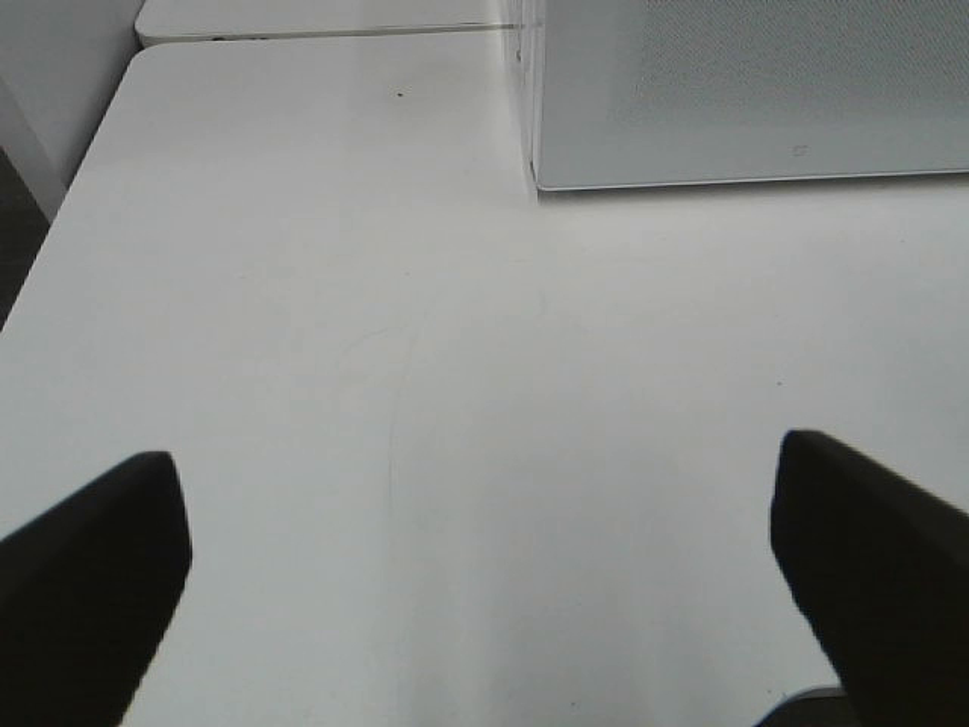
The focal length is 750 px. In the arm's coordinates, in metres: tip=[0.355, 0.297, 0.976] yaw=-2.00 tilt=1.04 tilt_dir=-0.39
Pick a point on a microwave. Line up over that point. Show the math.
Microwave: pixel (644, 91)
Where the gripper would land: below the image
Gap right in the image ≈ 0.097 m
Gap up in the image ≈ 0.358 m
Image right, in the arm's axes = (cos(yaw), sin(yaw)) = (cos(-2.00), sin(-2.00)) = (-0.416, -0.909)
Image up, in the arm's axes = (-sin(yaw), cos(yaw)) = (0.909, -0.416)
Move = gap right × image right + gap up × image up = 0.097 × (-0.416, -0.909) + 0.358 × (0.909, -0.416) = (0.285, -0.237) m
Target = tip + move = (0.355, 0.297) + (0.285, -0.237) = (0.640, 0.060) m
Length of the move = √(0.285² + (-0.237)²) = 0.371 m
Lined up before moving (within 0.02 m)? 0.371 ≥ 0.02, so no
